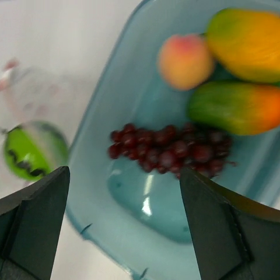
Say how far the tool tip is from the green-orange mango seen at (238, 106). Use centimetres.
I'd put it at 18.7 centimetres.

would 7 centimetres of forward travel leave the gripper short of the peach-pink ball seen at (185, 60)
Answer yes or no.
Yes.

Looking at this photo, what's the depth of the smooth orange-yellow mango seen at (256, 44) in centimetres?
Close to 23.2 centimetres.

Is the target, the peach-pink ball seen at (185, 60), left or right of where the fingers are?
Going by the photo, right.

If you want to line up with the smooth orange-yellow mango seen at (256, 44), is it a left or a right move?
Right, that's it.

